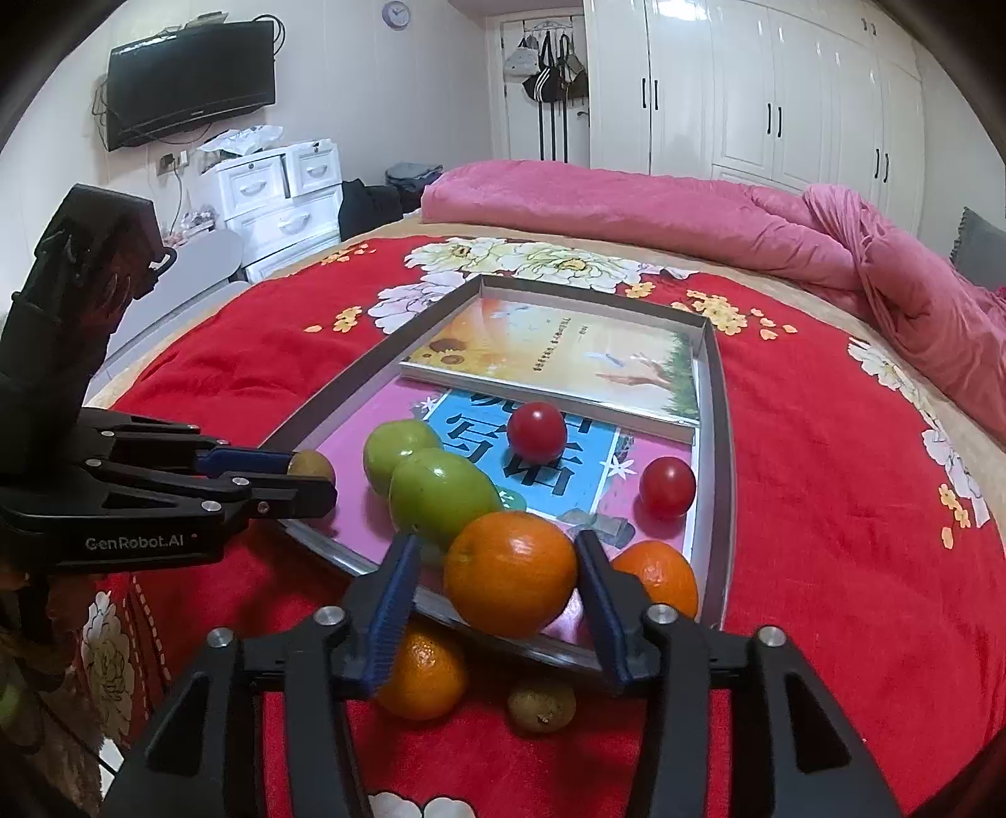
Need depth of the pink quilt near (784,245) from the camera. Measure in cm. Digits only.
46.7
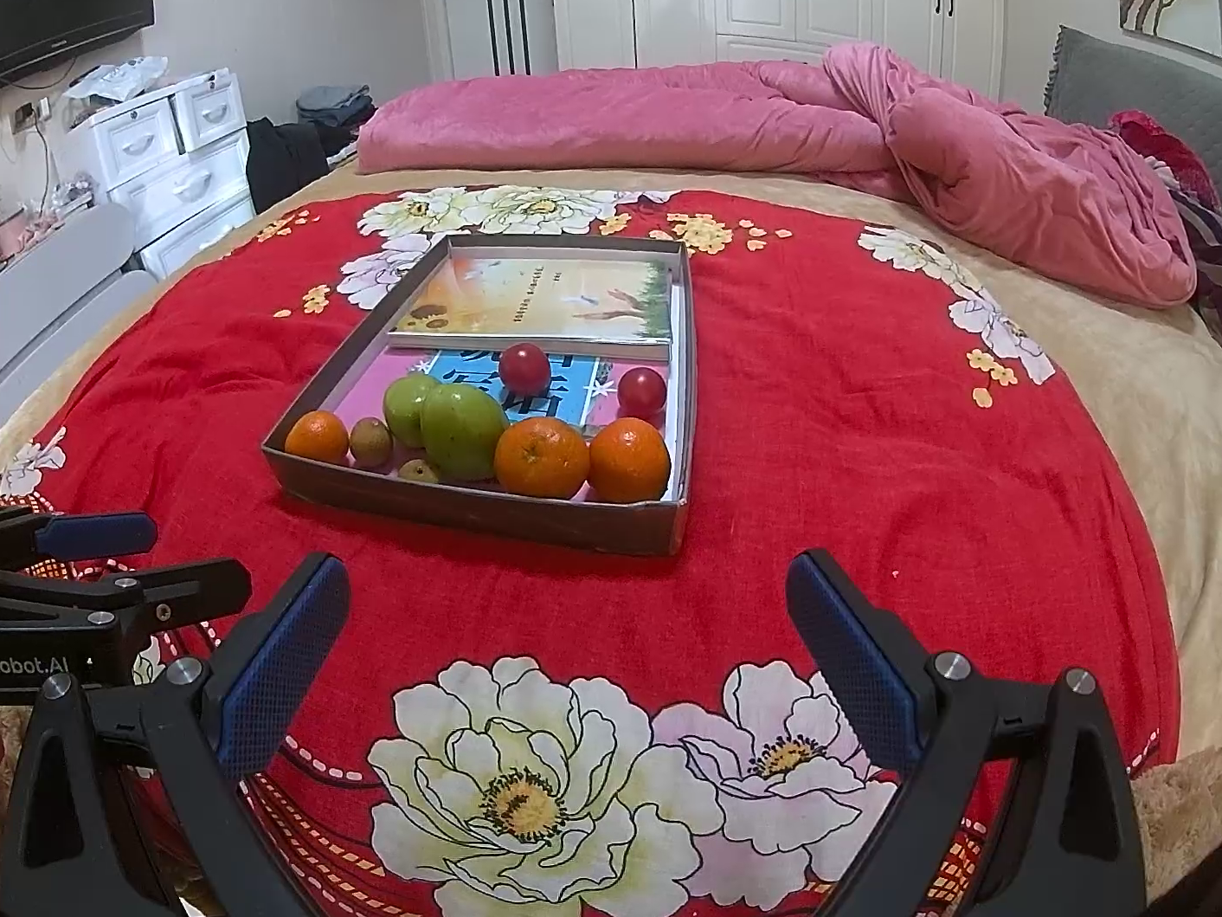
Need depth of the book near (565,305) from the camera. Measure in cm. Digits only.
39.9
